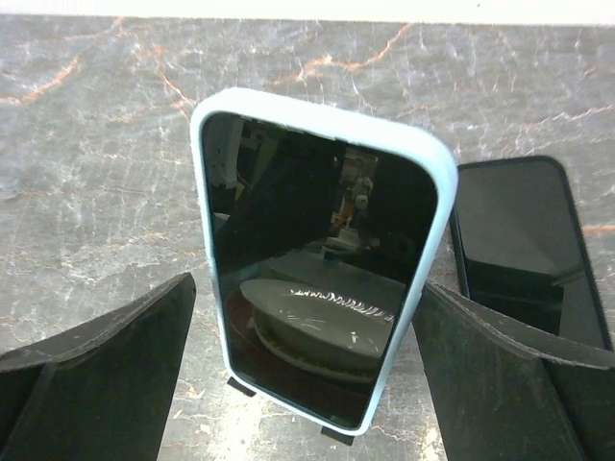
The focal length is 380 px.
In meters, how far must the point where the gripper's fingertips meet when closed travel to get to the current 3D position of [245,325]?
0.031

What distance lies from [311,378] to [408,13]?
312mm

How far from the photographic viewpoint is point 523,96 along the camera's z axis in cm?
27.6

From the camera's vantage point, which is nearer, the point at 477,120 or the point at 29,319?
the point at 477,120

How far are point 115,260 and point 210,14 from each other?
0.258 meters

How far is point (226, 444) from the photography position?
25.1cm

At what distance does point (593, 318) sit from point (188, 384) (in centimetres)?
26.4

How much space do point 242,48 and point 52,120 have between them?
0.210 meters

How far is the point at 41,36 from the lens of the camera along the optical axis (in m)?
0.423

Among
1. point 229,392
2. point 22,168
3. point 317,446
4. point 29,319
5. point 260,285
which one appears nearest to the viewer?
point 260,285

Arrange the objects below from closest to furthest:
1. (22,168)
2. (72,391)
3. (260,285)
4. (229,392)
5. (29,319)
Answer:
1. (72,391)
2. (260,285)
3. (229,392)
4. (29,319)
5. (22,168)

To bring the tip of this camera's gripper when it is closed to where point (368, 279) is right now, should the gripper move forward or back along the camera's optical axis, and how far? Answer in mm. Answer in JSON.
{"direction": "back", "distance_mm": 37}

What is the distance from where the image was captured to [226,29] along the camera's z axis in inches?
14.25

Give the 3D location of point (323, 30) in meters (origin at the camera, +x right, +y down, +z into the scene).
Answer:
(0.016, -0.181, 0.336)

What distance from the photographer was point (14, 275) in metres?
0.332

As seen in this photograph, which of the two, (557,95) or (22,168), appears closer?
(557,95)

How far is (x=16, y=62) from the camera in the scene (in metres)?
0.418

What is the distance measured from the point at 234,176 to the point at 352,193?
0.120ft

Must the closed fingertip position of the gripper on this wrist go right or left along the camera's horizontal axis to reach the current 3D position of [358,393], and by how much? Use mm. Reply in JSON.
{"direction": "right", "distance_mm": 23}

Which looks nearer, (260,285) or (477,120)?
(260,285)

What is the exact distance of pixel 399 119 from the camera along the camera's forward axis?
0.293m

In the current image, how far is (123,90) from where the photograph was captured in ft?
1.210

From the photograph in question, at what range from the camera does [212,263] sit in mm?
142

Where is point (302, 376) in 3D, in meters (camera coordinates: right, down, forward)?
(-0.002, 0.063, 0.162)

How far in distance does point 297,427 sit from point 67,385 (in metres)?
0.204

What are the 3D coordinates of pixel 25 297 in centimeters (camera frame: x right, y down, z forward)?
(-24.3, 5.7, 32.3)

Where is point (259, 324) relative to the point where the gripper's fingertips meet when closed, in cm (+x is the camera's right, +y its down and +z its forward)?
(-1.7, 1.7, 0.4)
